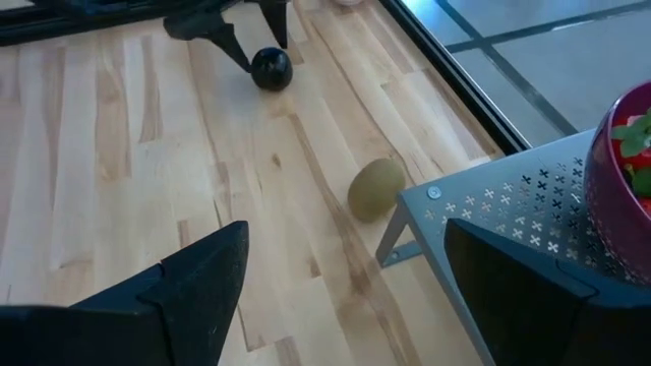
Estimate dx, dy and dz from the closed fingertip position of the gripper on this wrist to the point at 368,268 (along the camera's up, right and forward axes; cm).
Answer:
(-7.2, 3.6, 23.2)

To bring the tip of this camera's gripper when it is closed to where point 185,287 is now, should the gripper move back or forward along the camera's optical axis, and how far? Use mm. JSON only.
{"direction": "back", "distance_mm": 42}

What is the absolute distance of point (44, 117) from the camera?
449 mm

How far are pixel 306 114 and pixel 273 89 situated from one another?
63mm

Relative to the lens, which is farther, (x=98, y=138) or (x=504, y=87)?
(x=504, y=87)

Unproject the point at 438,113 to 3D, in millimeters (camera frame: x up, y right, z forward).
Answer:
(93, 159, 457)

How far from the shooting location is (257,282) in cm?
33.3

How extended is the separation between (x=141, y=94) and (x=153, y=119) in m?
0.056

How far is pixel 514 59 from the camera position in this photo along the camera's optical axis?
1845 mm

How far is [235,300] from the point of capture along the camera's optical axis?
9.5cm

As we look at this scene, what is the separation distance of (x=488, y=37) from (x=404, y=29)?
5.692 ft

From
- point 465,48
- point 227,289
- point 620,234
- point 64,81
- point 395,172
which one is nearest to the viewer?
point 227,289

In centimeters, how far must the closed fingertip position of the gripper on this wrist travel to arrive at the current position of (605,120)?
16.5

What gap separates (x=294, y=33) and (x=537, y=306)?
0.562 metres

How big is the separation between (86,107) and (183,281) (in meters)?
0.509

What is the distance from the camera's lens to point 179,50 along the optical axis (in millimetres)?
526

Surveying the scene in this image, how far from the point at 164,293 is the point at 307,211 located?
1.030 ft

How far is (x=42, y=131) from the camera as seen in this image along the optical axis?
43.5cm

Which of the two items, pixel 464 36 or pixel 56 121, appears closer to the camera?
pixel 56 121

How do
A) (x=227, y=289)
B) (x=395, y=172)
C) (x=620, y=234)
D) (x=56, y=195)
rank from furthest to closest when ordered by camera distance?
1. (x=56, y=195)
2. (x=395, y=172)
3. (x=620, y=234)
4. (x=227, y=289)

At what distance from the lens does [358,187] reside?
35.0cm

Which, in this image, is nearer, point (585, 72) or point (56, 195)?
point (56, 195)

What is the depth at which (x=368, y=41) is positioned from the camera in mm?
541

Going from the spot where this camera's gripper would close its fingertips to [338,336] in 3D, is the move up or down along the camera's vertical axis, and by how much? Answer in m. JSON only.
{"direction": "down", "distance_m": 0.125}

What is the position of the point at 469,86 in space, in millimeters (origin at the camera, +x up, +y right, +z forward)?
(132, 204, 464)

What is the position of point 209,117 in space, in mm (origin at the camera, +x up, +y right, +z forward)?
(86, -155, 450)

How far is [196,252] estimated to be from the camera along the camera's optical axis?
0.081m
